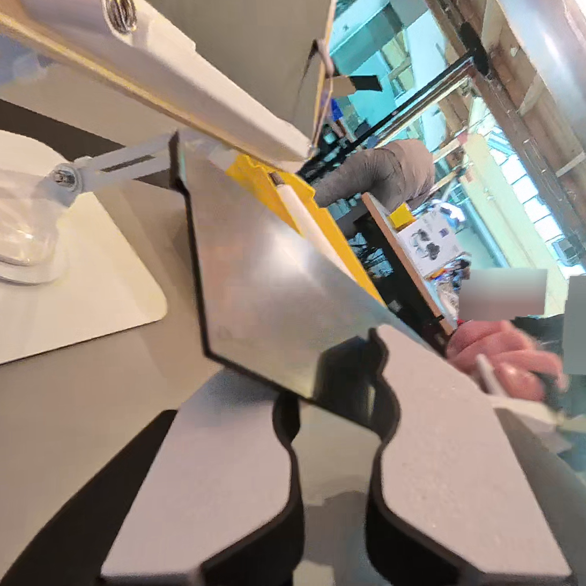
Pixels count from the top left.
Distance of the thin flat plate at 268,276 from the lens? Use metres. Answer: roughly 0.112 metres
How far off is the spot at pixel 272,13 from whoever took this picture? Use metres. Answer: roughly 0.274 metres
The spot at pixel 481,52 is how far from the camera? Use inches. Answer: roughly 139.2 inches
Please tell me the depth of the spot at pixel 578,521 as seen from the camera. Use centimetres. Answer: roughly 5.9 centimetres
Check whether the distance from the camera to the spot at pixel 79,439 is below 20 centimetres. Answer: no
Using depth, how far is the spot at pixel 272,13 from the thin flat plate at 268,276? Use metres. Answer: roughly 0.219 metres
